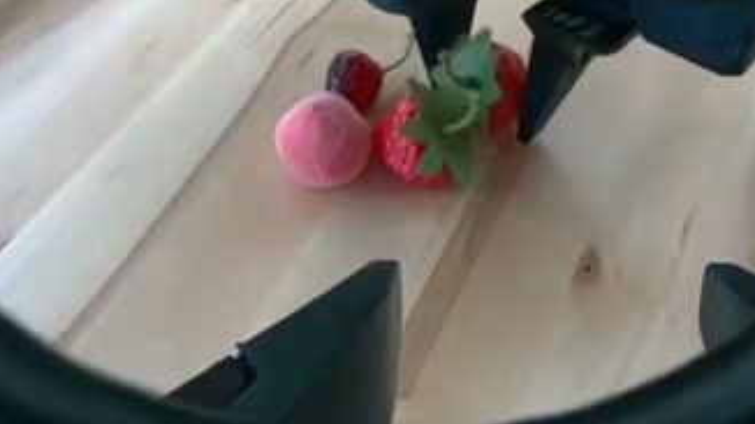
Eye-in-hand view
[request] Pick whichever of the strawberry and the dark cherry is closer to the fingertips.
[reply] Should be the strawberry.
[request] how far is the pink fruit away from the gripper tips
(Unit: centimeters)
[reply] My estimate: 16.3 centimeters.
